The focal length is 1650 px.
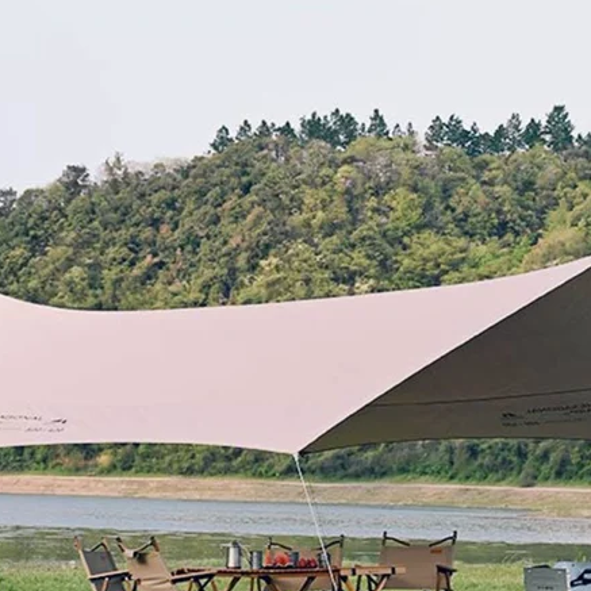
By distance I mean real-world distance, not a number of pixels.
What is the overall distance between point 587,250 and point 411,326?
36.9m

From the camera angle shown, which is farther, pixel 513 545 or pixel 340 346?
pixel 513 545

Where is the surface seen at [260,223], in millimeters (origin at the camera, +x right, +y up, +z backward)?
(-1104, 2249, -51921)

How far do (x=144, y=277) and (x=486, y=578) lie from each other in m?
38.4

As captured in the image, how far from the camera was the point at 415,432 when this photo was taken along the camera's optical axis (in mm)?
9212

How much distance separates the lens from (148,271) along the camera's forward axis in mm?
51023

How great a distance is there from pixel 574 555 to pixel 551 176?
1468 inches

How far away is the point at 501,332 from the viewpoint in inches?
306

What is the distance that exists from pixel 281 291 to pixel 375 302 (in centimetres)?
3813

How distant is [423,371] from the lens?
7.75 m

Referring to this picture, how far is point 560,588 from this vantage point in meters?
7.92

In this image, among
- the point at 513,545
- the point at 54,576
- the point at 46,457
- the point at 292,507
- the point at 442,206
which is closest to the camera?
the point at 54,576

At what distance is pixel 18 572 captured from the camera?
13979mm

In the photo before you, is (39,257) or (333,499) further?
(39,257)

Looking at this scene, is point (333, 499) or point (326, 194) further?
point (326, 194)

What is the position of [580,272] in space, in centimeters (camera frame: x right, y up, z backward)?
(132, 11, -766)

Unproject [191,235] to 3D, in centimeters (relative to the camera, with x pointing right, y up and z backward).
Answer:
(-330, 188, -5234)

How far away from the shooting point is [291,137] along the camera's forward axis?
67076 millimetres

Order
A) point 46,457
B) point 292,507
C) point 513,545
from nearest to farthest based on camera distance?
point 513,545, point 292,507, point 46,457

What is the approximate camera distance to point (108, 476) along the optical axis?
41.3 m

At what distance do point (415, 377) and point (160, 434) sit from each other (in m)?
1.27

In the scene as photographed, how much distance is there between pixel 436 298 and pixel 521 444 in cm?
3007

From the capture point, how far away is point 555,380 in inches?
342
